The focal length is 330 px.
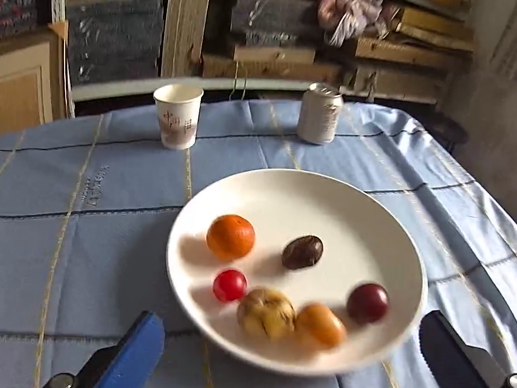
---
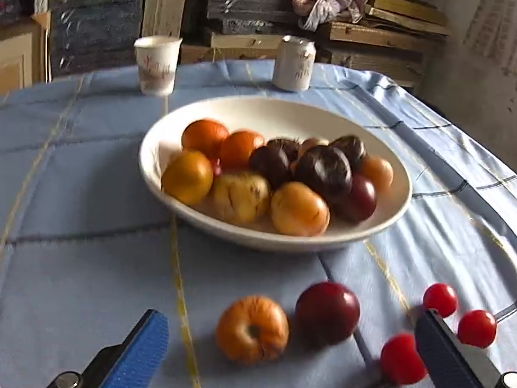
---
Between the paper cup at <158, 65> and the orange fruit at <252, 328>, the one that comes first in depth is the orange fruit.
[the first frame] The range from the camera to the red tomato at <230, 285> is 26.9 centimeters.
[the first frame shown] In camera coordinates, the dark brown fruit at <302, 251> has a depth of 31.2 centimeters.
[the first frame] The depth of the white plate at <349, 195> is 39.4 centimeters.
